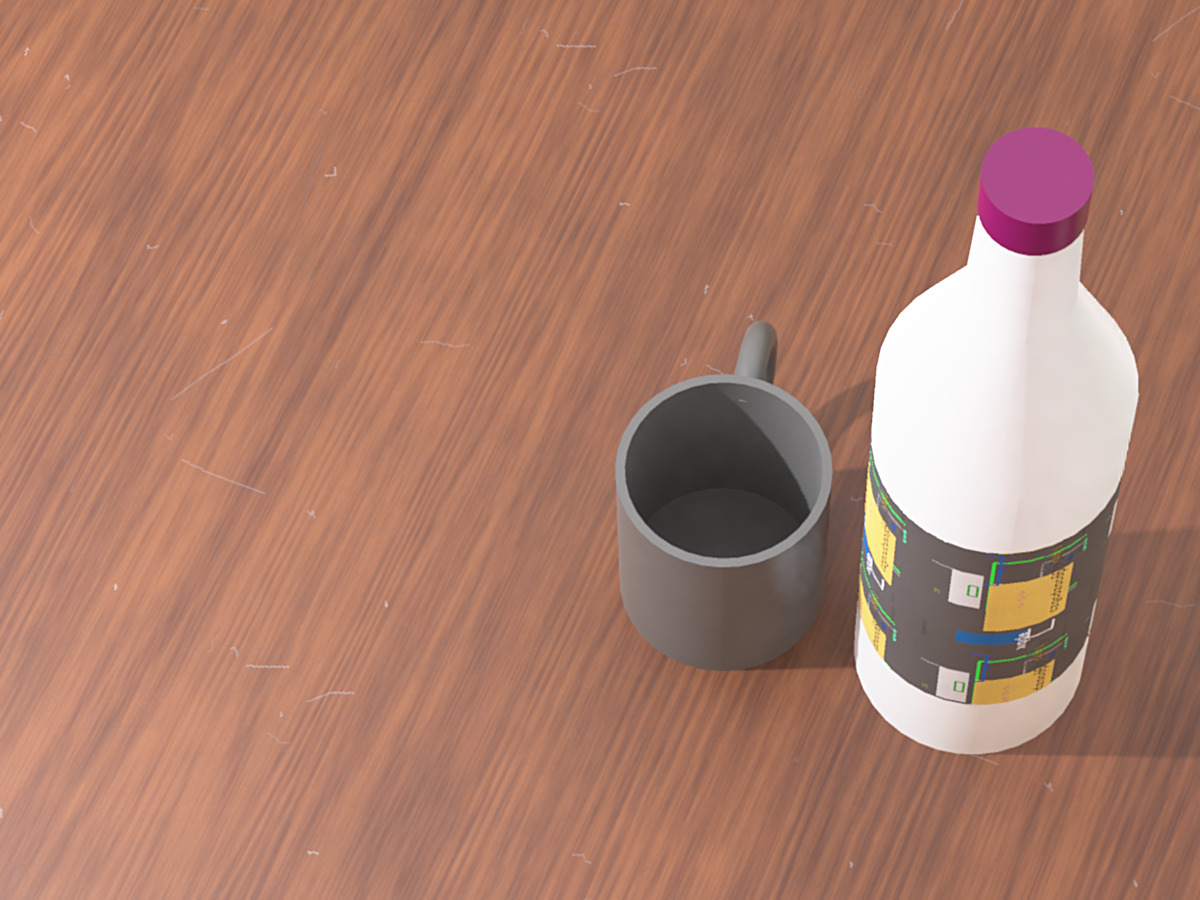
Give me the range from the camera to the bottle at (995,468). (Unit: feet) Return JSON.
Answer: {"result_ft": 3.7}
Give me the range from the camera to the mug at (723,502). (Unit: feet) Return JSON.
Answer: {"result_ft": 4.4}
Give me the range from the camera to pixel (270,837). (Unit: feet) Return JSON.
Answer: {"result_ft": 4.3}
